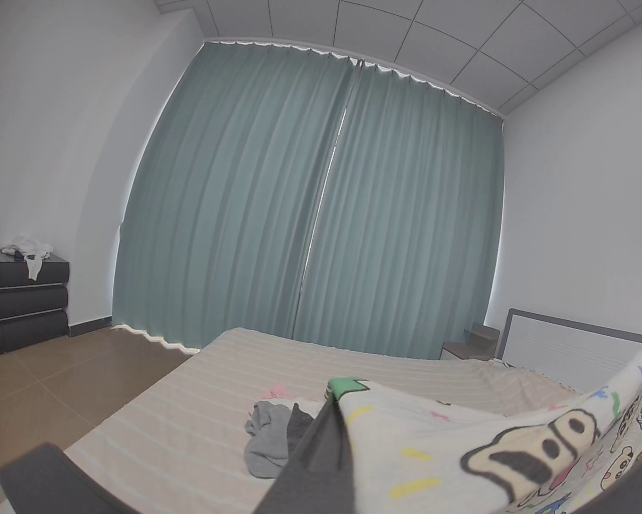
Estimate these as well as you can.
Prompt: please estimate depth for the spot at pixel (409, 326)
No need to be exact.
Response: It's about 165 centimeters away.

Prompt: From where this photo was taken, how far away is the spot at pixel (296, 312)? No need to be exact.
Response: I'd say 163 centimeters.

Prompt: Find the depth of the spot at pixel (454, 207). No need to be exact.
Response: The depth is 168 centimeters.

Prompt: Work out how far the spot at pixel (363, 74) is from the camera's viewpoint. No need to be exact.
Response: It's about 172 centimeters away.

Prompt: Estimate how far from the lens the spot at pixel (246, 323) is. No need to be exact.
Response: 164 centimeters from the camera.

